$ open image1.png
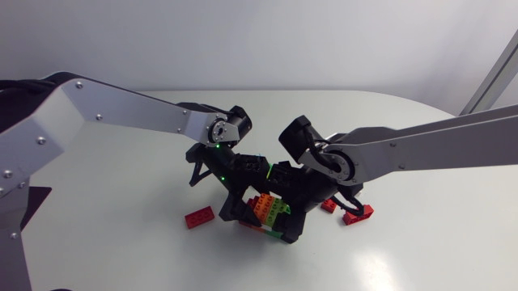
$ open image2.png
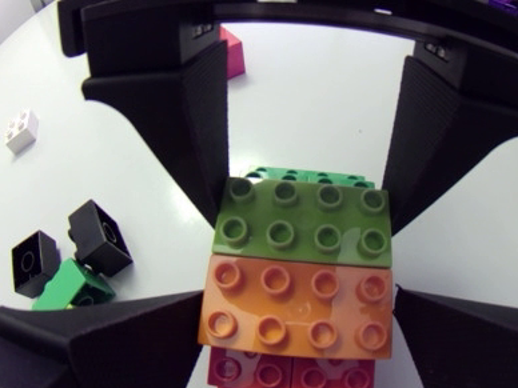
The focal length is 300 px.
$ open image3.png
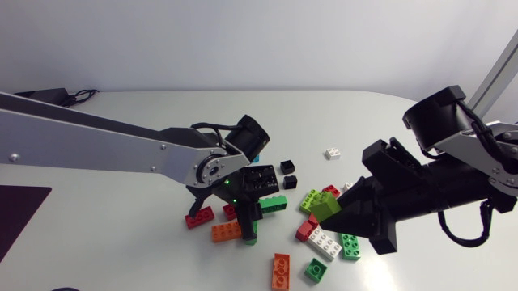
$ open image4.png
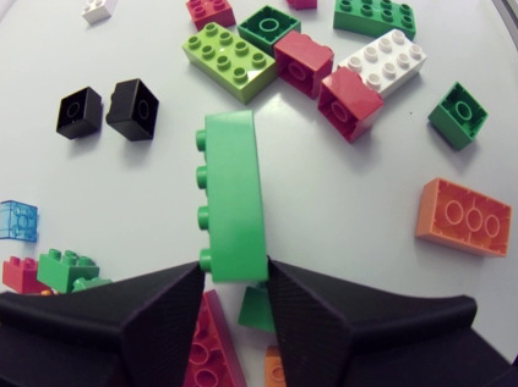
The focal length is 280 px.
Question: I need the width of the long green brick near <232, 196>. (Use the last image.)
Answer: The width across the long green brick near <232, 196> works out to 2.2 cm.

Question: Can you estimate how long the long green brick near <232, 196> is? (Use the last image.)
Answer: Judging from the image, the long green brick near <232, 196> is about 6.9 cm long.

